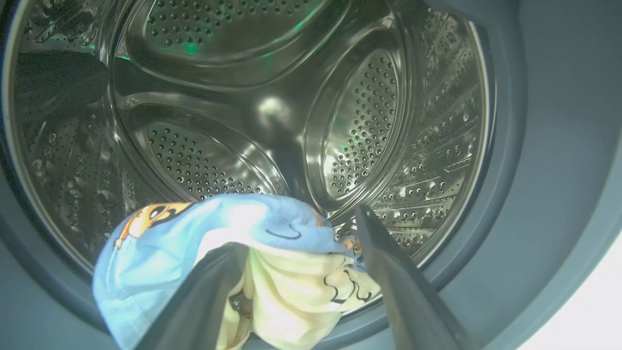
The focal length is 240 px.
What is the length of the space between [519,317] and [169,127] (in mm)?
460

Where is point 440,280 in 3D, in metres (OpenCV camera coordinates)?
(0.102, 0.073, 0.187)

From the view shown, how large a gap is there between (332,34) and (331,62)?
0.120ft

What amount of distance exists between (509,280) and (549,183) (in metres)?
0.062

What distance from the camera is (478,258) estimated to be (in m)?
0.159

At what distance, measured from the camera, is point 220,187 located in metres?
0.427

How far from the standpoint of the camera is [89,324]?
15.5 cm

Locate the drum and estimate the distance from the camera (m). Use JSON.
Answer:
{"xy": [204, 160], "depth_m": 0.408}

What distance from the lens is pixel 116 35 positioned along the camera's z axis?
288 mm

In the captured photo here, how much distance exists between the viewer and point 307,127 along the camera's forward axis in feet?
1.340

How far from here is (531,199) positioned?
0.404 ft

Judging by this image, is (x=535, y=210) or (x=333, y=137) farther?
(x=333, y=137)

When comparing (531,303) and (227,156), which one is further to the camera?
(227,156)

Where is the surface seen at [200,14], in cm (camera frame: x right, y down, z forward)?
(-14.6, -23.1, 30.9)

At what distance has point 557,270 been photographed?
0.114 m

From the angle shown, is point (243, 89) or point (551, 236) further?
point (243, 89)

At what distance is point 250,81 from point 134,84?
0.165m

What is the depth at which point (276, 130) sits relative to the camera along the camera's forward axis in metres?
0.405
